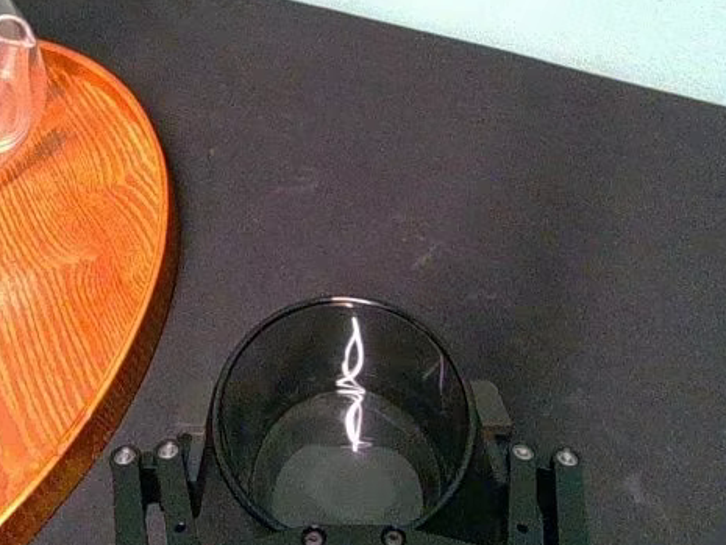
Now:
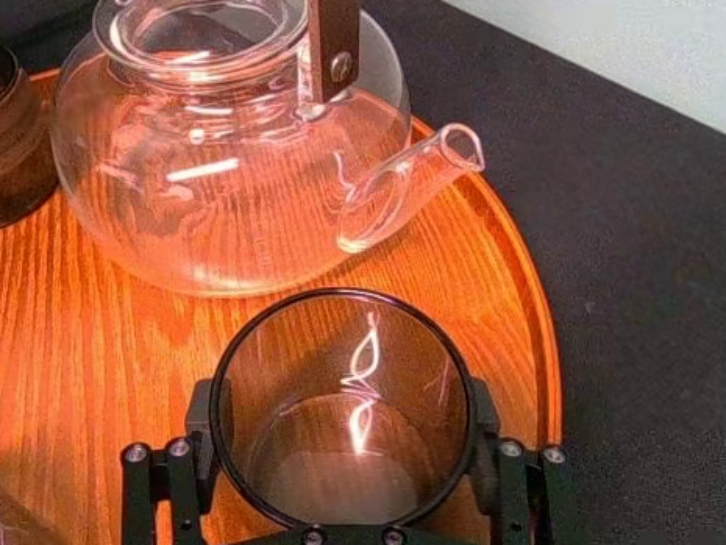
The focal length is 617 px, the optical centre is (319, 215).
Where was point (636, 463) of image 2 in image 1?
[242, 242]
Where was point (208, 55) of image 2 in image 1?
out of view
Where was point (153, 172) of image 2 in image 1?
out of view
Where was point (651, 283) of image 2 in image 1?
[258, 123]
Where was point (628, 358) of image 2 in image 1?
[239, 177]
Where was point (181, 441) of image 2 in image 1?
on the gripper
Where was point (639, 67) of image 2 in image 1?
out of view
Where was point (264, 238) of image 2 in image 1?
out of view
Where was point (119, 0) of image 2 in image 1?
out of view
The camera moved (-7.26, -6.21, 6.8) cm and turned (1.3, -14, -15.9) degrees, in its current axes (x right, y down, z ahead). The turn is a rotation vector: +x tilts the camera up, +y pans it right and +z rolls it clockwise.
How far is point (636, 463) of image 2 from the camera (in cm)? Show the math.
Match in image 1: (242, 242)
Lens distortion: small
Without the rotation = (242, 242) rotated by (-1.3, 14, 15.9) degrees = (385, 255)
Disparity in x = 385 - 636 = -251 px
Pixels from centre = 385 - 319 = 66 px
Depth = (focal length * move right - pixels from centre * move ahead) / disparity = (617 * (-7.26) - 66 * 6.8) / (-251) = (-4479.42 - 448.8) / (-251) = -4928.22 / (-251) = 19.6 cm
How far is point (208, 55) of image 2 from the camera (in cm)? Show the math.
Match in image 1: out of view, so can't triangulate
Depth ≈ 19.7 cm
